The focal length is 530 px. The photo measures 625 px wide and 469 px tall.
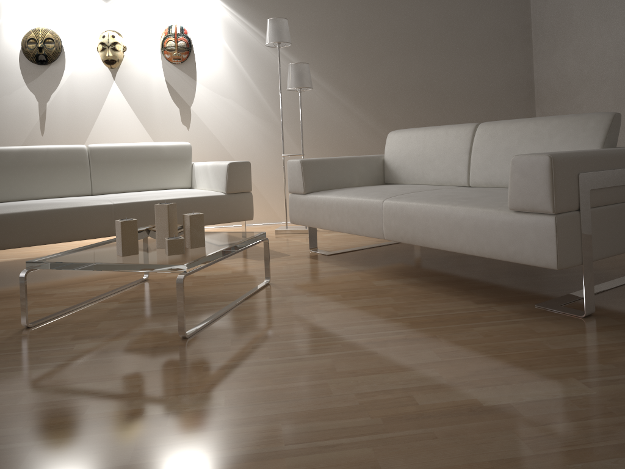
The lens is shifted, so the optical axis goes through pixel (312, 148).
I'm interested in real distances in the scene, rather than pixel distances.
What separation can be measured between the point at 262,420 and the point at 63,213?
2081 mm

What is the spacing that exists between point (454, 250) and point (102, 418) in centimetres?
141

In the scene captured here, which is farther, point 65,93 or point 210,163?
point 65,93

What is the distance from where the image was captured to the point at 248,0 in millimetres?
4687

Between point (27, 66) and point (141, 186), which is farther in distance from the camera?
point (27, 66)

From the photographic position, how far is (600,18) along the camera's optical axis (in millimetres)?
4101

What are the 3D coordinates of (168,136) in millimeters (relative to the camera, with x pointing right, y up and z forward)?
(-1236, 107, 4577)

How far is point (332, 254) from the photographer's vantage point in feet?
10.5

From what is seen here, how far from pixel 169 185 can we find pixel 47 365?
223 cm

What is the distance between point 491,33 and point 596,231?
135 inches

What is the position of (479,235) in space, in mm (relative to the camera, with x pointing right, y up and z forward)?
(638, -330, 2041)

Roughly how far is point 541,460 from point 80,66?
14.4ft

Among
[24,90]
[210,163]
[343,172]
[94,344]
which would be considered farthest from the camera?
[24,90]

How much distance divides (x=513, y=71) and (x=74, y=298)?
419cm

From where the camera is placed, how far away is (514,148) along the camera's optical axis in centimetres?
263

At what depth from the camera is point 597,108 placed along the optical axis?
13.7 ft

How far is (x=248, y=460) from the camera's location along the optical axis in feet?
3.56

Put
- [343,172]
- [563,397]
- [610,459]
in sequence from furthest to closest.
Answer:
[343,172], [563,397], [610,459]

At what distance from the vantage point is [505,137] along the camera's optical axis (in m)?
2.70

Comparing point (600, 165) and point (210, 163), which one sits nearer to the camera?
point (600, 165)

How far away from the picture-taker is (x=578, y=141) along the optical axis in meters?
2.37

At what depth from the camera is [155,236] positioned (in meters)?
2.43

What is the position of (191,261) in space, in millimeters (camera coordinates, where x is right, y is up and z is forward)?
(-428, -400, 1898)
